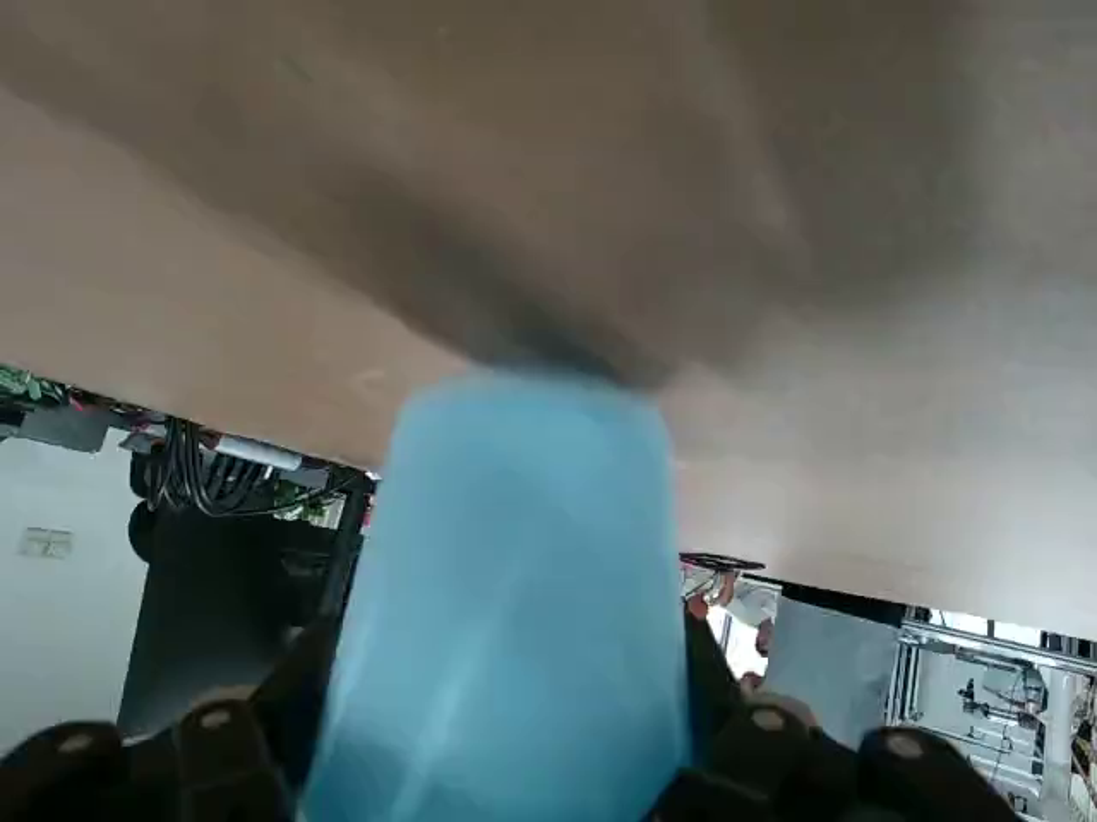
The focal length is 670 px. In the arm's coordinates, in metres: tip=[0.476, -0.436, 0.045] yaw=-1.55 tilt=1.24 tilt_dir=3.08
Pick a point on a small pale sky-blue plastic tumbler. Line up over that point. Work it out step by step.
Small pale sky-blue plastic tumbler: at (508, 677)
Going straight down, the gripper lands at: (573, 387)
Gap right in the image ≈ 0.002 m
Gap up in the image ≈ 0.044 m (measured in the arm's xy plane; from this camera angle, the point appears below the landing spot)
Image right, in the arm's axes = (cos(yaw), sin(yaw)) = (cos(-1.55), sin(-1.55)) = (0.021, -1.000)
Image up, in the arm's axes = (-sin(yaw), cos(yaw)) = (1.000, 0.021)
Move = gap right × image right + gap up × image up = 0.002 × (0.021, -1.000) + 0.044 × (1.000, 0.021) = (0.044, -0.001) m
Goal = tip + move = (0.476, -0.436) + (0.044, -0.001) = (0.520, -0.437) m
Distance to move = √(0.044² + (-0.001)²) = 0.044 m
Lined up already (within 0.02 m)? 0.044 ≥ 0.02, so no
